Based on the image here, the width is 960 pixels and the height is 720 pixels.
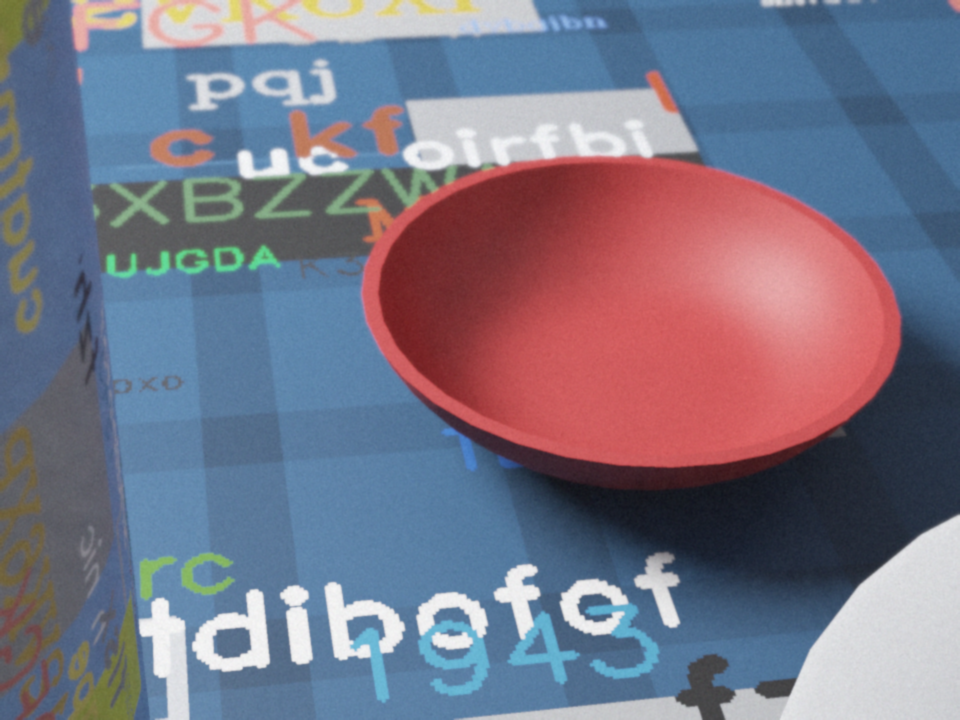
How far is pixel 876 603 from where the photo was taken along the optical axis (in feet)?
0.925

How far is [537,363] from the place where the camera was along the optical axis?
35.0 cm

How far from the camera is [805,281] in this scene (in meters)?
0.358

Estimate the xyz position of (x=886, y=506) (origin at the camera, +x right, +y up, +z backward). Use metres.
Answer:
(0.075, -0.027, -0.326)

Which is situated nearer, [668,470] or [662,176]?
[668,470]

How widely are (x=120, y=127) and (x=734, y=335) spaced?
0.530 feet

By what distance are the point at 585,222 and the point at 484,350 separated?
0.041 meters

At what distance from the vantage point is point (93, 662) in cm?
18.1

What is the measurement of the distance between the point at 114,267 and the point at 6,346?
9.18 inches

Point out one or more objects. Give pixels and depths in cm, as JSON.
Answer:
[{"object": "bowl", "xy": [630, 319], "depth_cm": 36.3}]

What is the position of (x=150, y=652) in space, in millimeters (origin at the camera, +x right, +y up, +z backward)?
(-54, -48, -290)

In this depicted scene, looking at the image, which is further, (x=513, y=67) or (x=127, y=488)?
(x=513, y=67)

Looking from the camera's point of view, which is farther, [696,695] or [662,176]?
[662,176]

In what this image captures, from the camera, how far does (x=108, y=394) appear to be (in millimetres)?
178

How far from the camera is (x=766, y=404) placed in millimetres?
341

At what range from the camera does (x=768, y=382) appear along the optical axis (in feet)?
1.138

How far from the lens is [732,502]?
12.81 inches

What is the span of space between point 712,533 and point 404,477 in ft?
0.189
